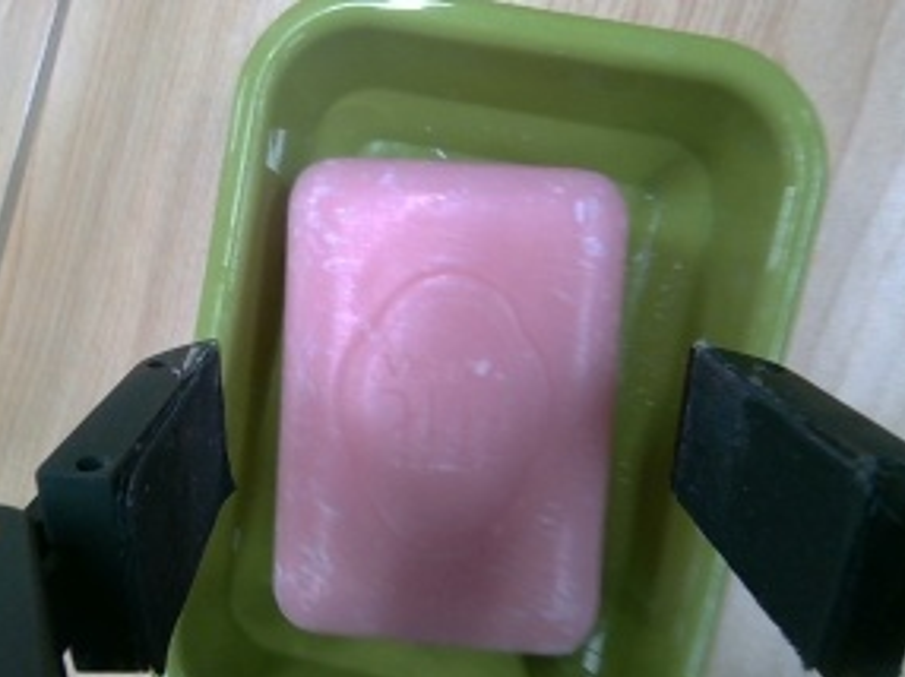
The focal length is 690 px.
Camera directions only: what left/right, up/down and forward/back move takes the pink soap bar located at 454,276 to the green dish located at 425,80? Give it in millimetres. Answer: left 3 mm, then up 37 mm, then forward 18 mm
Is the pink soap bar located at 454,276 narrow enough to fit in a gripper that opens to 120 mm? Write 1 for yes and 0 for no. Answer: 1
